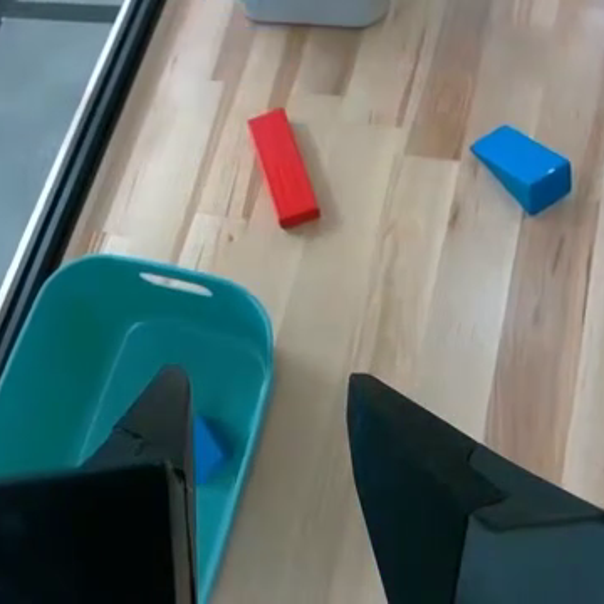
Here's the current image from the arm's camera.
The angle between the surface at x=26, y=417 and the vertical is 9°.
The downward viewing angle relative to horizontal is 69°.
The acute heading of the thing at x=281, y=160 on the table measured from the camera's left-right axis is 74°.
